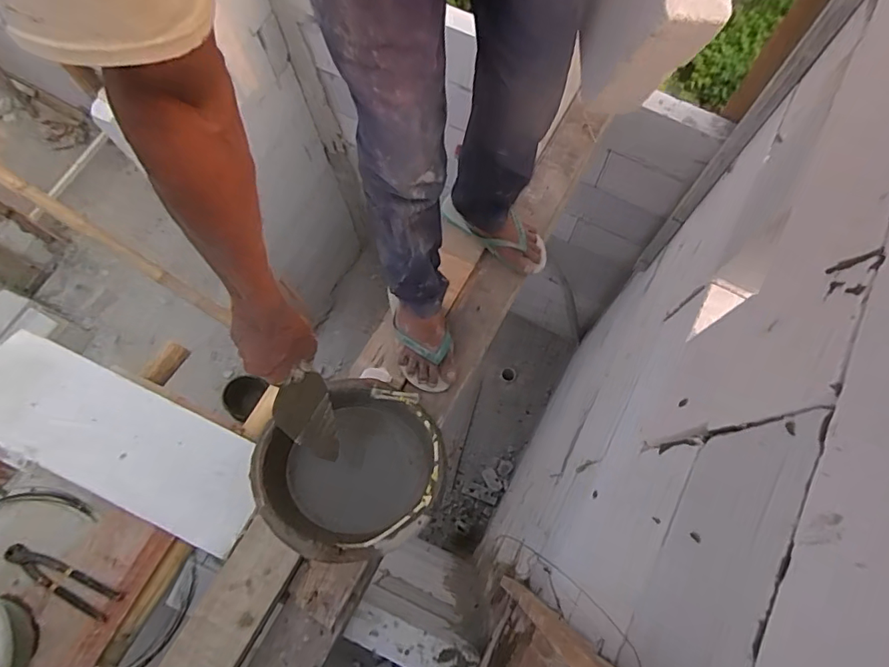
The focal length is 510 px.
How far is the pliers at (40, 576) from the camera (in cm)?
95.1
